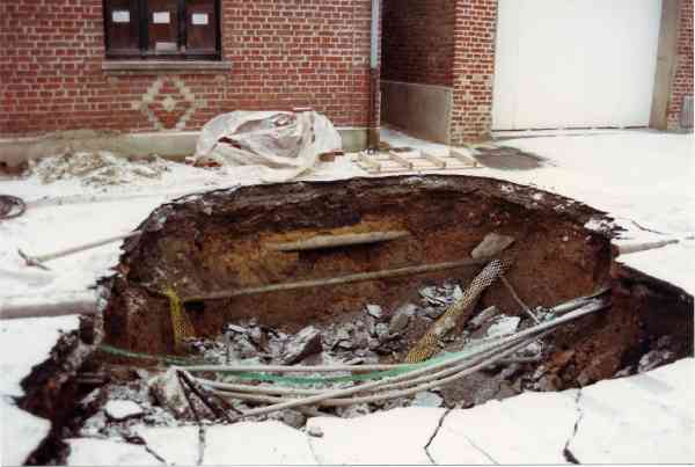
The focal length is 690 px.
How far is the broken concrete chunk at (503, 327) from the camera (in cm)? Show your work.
Edge pixels: (487, 329), (520, 320)
Physical size ≈ 34.6 cm
Apparent size = √((520 − 487)² + (329 − 320)²) = 34 px
Depth = focal length × physical size / apparent size = 690 × 34.6 / 34 = 702.2 cm
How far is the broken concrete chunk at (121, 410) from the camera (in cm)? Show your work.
Edge pixels: (103, 410), (143, 410)
Physical size ≈ 21.8 cm
Apparent size = 143 − 103 = 40 px
Depth = focal length × physical size / apparent size = 690 × 21.8 / 40 = 376.1 cm
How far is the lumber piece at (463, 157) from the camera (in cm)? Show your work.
Edge pixels: (449, 149), (477, 166)
Physical size ≈ 42.1 cm
Apparent size = √((477 − 449)² + (166 − 149)²) = 33 px
Depth = focal length × physical size / apparent size = 690 × 42.1 / 33 = 880.3 cm
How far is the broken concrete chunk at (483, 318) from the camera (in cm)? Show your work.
Edge pixels: (468, 327), (496, 307)
Physical size ≈ 37.3 cm
Apparent size = √((496 − 468)² + (327 − 307)²) = 34 px
Depth = focal length × physical size / apparent size = 690 × 37.3 / 34 = 757.0 cm
